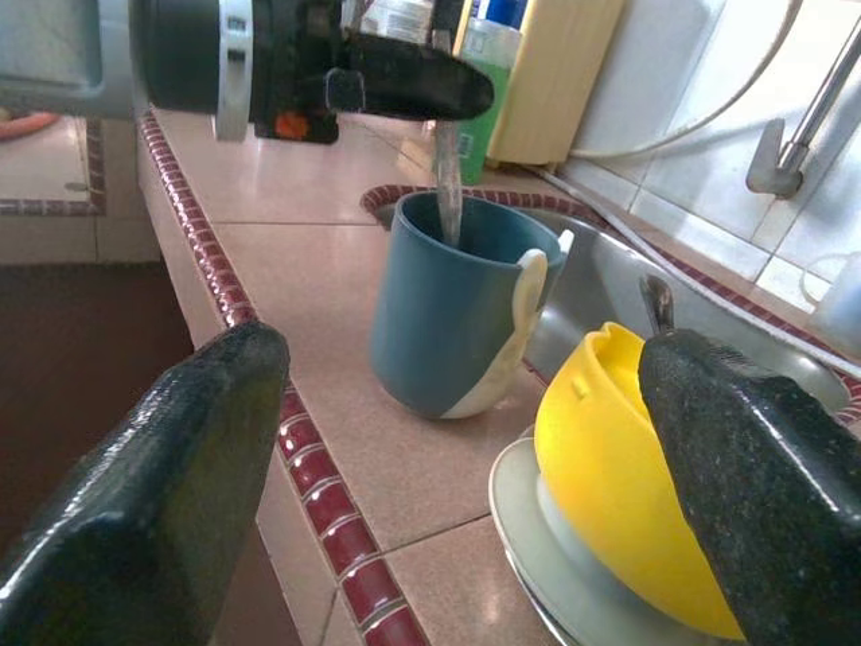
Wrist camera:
### check: width of the blue cup < 0.045m?
no

### In three-dimensional space, how far apart are the bowl @ (602, 463) and the blue cup @ (459, 310)?
0.096m

### Would you say the bowl or the thin metal utensil @ (450, 194) is farther from the camera?
the thin metal utensil

### Depth of the blue cup from the viewer?
0.233m

### How long is the blue cup, measured along its longest visible side?
0.116m

